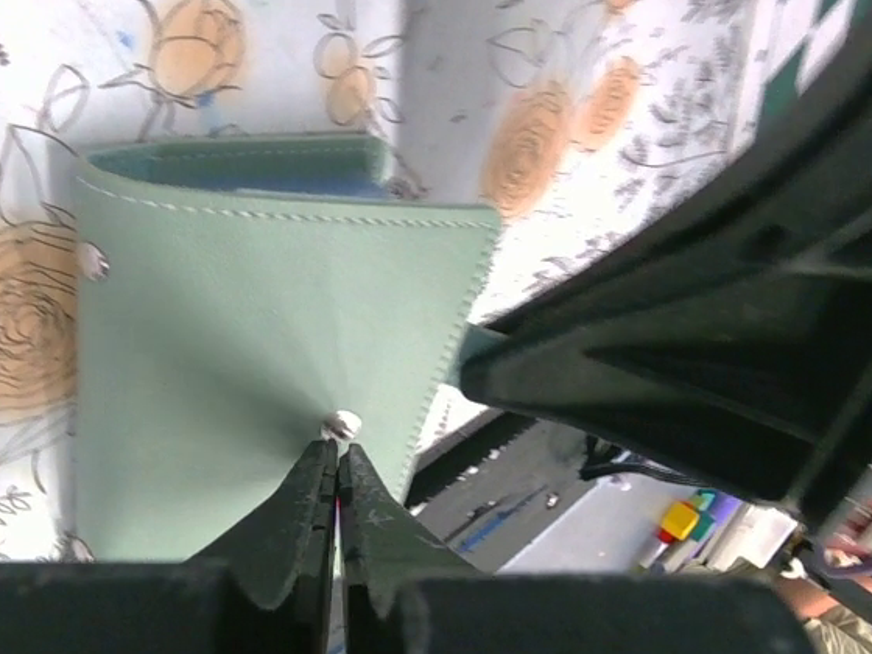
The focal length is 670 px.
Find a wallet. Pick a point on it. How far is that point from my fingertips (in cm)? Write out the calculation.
Where the fingertips would meet: pixel (334, 456), depth: about 14.9 cm
Wallet: pixel (274, 310), depth: about 12.4 cm
Forward = object depth - fingertip depth = 12.4 - 14.9 = -2.5 cm
Right of the fingertips: about -1.1 cm
Down from the fingertips: about -3.0 cm
Total distance = sqrt(forward^2 + right^2 + down^2) = sqrt((-2.5)^2 + (-1.1)^2 + (-3.0)^2) = 4.1 cm
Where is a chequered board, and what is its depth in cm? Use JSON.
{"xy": [805, 21], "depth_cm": 28.7}
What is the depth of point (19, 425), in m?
0.131
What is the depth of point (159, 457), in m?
0.140
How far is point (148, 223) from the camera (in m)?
0.109
